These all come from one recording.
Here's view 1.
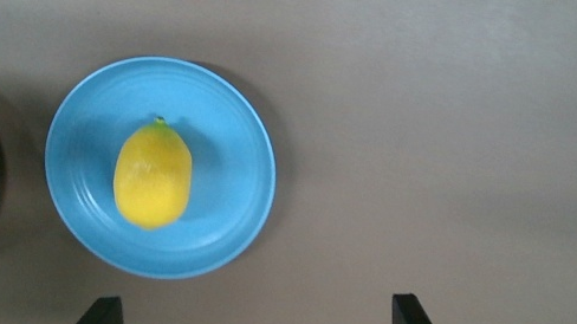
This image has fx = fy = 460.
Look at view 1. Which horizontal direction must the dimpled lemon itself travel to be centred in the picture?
right
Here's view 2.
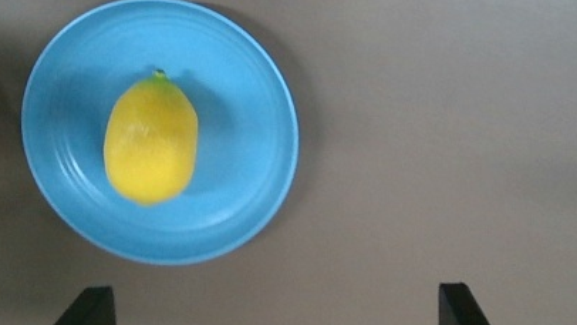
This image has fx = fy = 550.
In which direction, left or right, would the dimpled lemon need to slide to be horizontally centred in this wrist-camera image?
right
